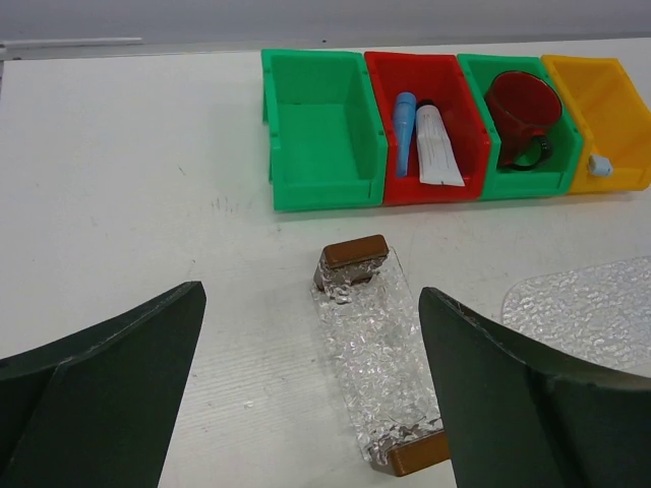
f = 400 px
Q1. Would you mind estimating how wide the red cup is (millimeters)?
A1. Best guess: 79 mm.

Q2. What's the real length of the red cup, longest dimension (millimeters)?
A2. About 115 mm, I think.

